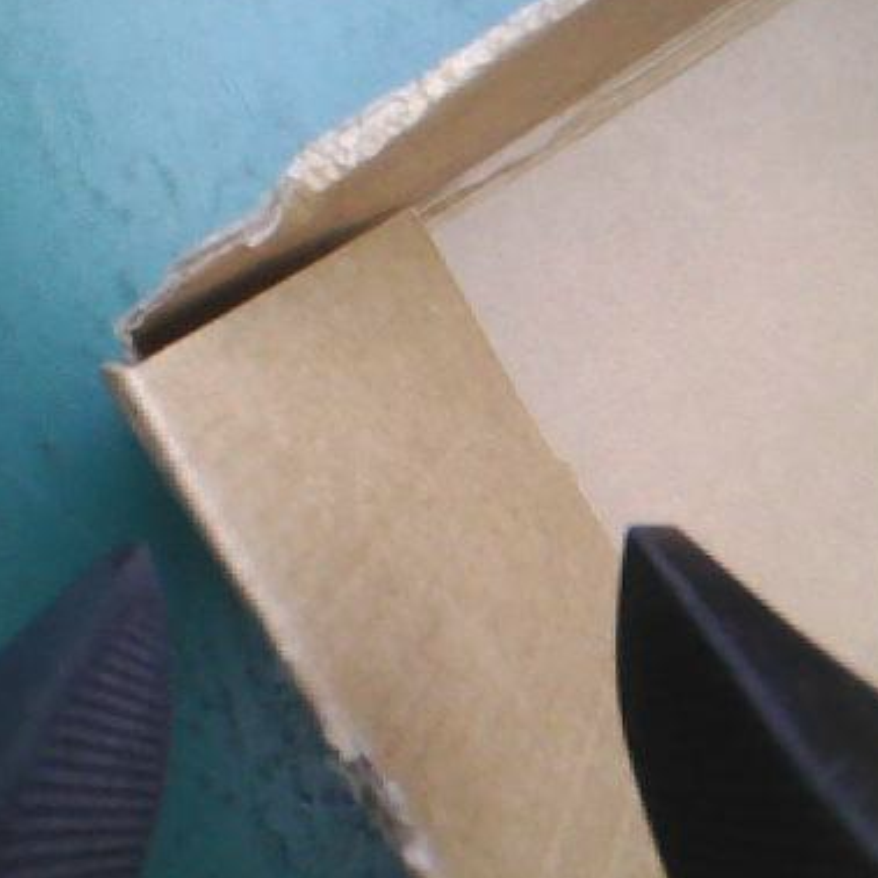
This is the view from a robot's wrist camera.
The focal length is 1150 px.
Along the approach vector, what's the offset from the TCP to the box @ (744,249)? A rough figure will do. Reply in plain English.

Roughly 15 centimetres.

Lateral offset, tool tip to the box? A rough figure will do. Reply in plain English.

8 centimetres to the right, approximately.

